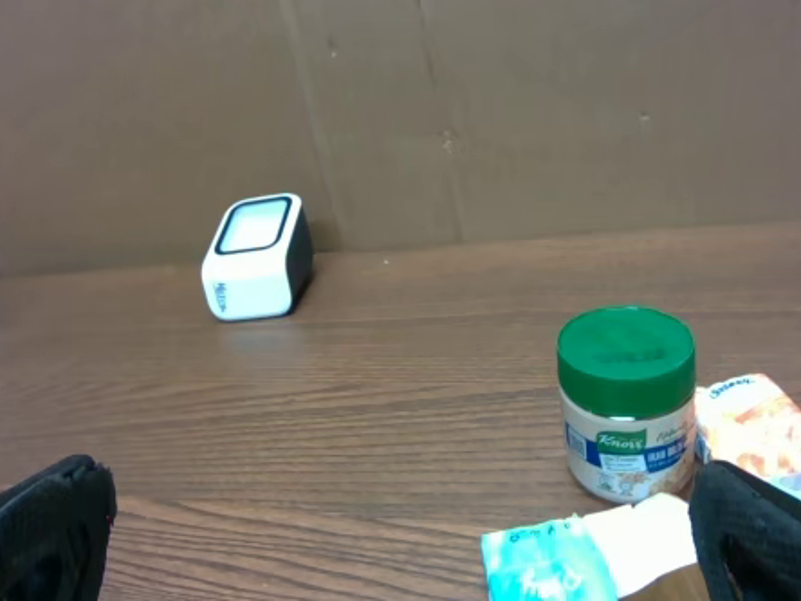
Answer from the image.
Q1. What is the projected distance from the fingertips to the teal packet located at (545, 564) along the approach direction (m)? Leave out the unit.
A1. 0.101

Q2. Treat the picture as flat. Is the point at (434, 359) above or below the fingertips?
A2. above

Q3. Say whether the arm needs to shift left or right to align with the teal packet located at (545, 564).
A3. right

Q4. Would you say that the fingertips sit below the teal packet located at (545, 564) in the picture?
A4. no

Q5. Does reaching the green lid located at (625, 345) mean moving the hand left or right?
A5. right

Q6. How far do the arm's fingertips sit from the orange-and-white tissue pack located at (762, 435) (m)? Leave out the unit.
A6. 0.269

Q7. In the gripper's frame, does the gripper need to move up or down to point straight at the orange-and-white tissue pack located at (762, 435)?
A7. down

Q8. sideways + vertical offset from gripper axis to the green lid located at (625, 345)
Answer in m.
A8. right 0.102, down 0.079

